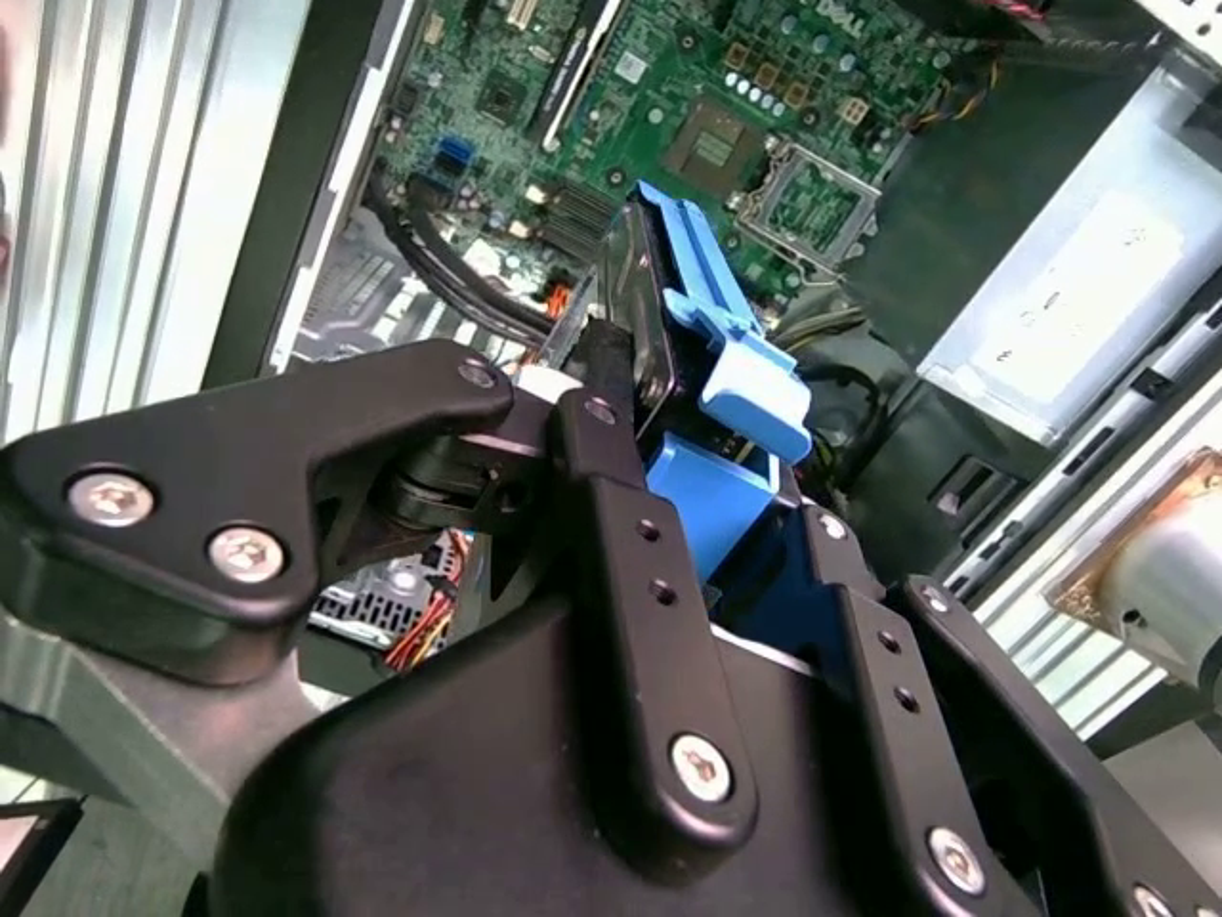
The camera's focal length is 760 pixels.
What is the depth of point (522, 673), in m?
0.072
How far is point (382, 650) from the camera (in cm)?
37.0
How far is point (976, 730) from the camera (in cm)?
10.2
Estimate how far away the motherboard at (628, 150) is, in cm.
40.6
